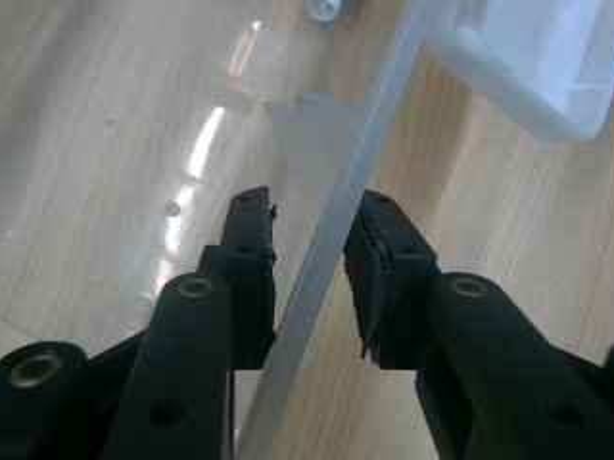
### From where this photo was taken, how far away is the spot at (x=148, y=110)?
7.1 inches

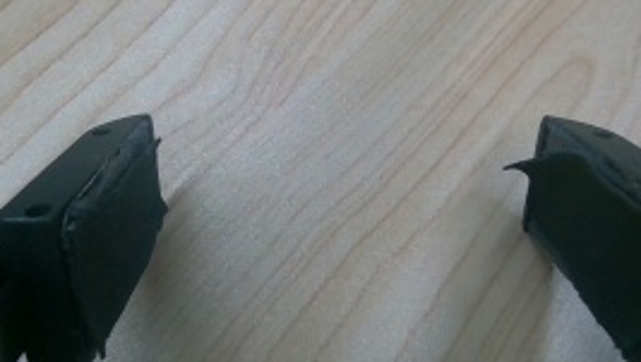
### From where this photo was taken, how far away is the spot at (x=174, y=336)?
3.7 inches

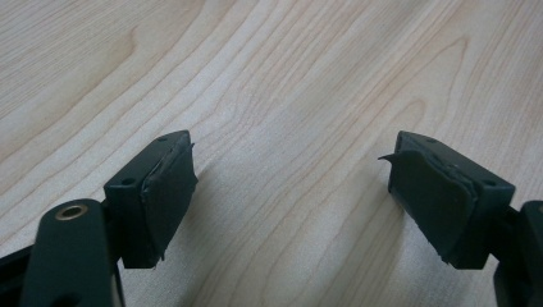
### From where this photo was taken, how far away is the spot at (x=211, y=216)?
3.9 inches

